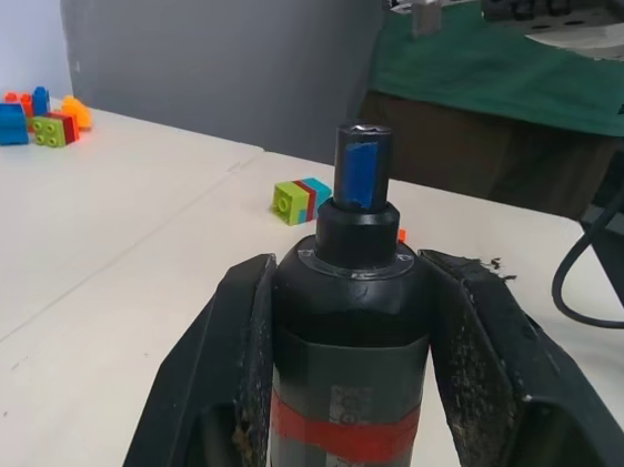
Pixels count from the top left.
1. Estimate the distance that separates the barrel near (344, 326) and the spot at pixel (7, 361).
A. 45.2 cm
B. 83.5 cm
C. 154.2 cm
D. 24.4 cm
D.
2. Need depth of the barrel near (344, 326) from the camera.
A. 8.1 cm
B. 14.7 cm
A.
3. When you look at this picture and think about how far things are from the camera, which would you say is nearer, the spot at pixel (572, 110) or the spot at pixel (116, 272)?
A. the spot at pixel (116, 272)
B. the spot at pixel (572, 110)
A.
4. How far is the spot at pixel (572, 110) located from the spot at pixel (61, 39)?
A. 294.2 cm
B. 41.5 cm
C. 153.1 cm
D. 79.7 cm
D.
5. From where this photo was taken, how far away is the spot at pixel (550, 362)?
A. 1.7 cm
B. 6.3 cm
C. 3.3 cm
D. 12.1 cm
B.
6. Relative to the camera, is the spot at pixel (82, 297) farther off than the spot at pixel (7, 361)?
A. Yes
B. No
A.
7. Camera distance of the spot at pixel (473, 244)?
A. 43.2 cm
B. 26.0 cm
A.
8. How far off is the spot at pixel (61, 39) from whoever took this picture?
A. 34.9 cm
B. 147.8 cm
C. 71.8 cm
C.
